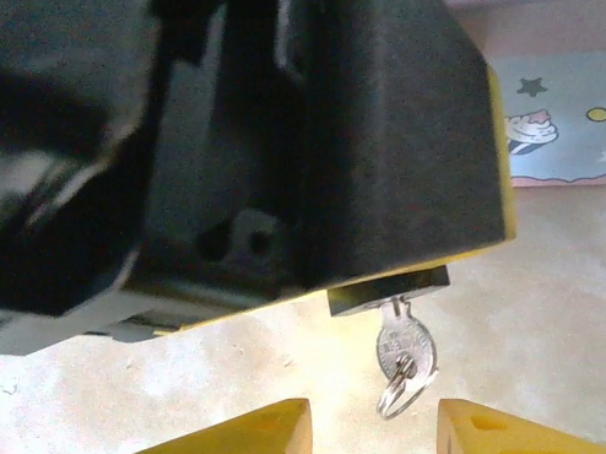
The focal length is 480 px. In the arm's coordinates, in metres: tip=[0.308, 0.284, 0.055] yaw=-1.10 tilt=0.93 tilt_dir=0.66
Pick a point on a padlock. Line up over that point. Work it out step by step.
Padlock: at (388, 290)
Going straight down, the gripper lands at: (413, 439)
Error right in the image ≈ 0.003 m
Error up in the image ≈ 0.026 m
Image right, in the arm's axes = (cos(yaw), sin(yaw)) = (cos(-1.10), sin(-1.10)) = (0.454, -0.891)
Image up, in the arm's axes = (-sin(yaw), cos(yaw)) = (0.891, 0.454)
Move = error right × image right + error up × image up = 0.003 × (0.454, -0.891) + 0.026 × (0.891, 0.454) = (0.025, 0.009) m
New position = tip + move = (0.308, 0.284) + (0.025, 0.009) = (0.333, 0.293) m
Distance to move = √(0.025² + 0.009²) = 0.027 m
Already lined up (within 0.02 m)? 0.027 ≥ 0.02, so no
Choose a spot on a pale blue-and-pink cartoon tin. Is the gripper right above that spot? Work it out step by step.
Pale blue-and-pink cartoon tin: at (580, 114)
Going straight down, the gripper lands at: (413, 439)
Error right in the image ≈ 0.051 m
Error up in the image ≈ 0.072 m
Image right, in the arm's axes = (cos(yaw), sin(yaw)) = (cos(-1.10), sin(-1.10)) = (0.454, -0.891)
Image up, in the arm's axes = (-sin(yaw), cos(yaw)) = (0.891, 0.454)
Move = error right × image right + error up × image up = 0.051 × (0.454, -0.891) + 0.072 × (0.891, 0.454) = (0.087, -0.013) m
New position = tip + move = (0.308, 0.284) + (0.087, -0.013) = (0.395, 0.271) m
Distance to move = √(0.087² + (-0.013)²) = 0.088 m
Lined up (within 0.02 m)? 0.088 ≥ 0.02, so no
